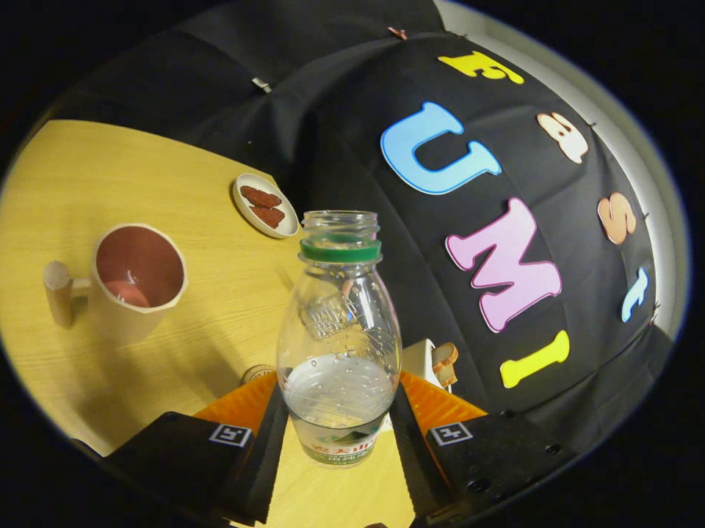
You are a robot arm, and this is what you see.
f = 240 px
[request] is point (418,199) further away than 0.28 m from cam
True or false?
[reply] true
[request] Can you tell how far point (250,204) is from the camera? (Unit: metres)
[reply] Around 0.509 m.
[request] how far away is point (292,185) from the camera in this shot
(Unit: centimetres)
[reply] Estimated at 70.0 cm.
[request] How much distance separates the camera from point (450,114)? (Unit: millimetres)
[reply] Its depth is about 537 mm.
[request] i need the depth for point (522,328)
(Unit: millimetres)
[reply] Point (522,328) sits about 543 mm away.
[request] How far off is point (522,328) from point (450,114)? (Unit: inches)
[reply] Roughly 29.5 in in a straight line.
